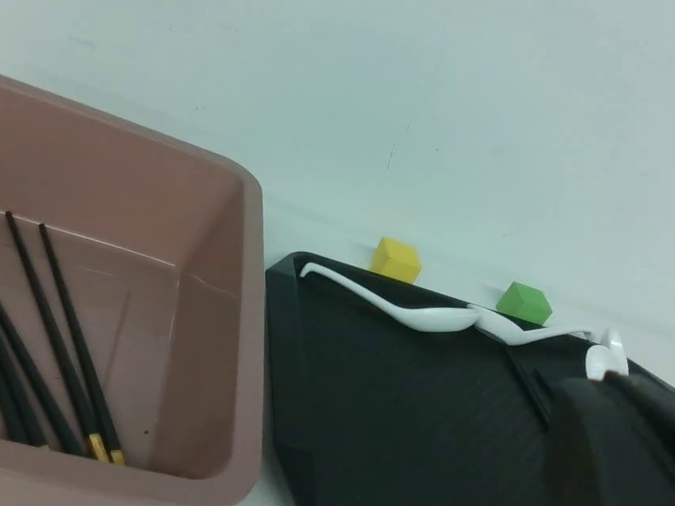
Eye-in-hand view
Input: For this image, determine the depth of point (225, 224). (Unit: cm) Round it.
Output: Close to 50 cm.
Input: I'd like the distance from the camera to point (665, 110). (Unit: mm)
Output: I'd say 695 mm.
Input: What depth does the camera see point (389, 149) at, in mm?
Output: That's 693 mm.
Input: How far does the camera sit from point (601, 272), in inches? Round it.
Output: 32 in from the camera.
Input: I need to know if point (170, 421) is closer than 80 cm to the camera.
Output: Yep
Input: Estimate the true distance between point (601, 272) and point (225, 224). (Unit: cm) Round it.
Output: Around 49 cm, point to point.
